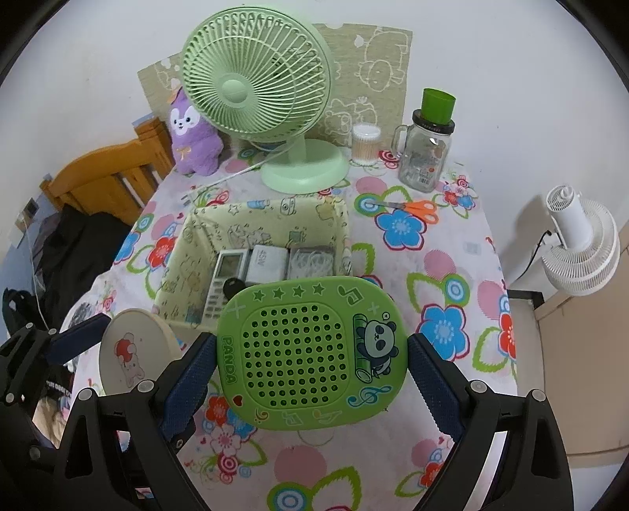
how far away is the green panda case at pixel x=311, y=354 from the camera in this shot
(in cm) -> Somewhere near 10.6 centimeters.
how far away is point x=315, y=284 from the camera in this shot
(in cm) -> Somewhere near 11.6 centimeters.
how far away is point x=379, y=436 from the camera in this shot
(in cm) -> Somewhere near 21.6 centimeters.
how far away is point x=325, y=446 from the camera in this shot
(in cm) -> Somewhere near 21.5 centimeters.
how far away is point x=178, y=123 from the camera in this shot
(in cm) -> Somewhere near 38.4 centimeters.
